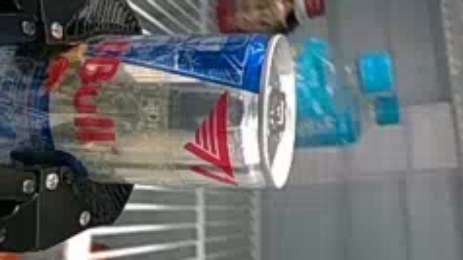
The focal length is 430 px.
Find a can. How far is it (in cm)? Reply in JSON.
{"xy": [163, 110], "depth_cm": 13.0}
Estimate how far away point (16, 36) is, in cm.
12.6
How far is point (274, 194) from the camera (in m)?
0.59
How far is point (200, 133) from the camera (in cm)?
12.8
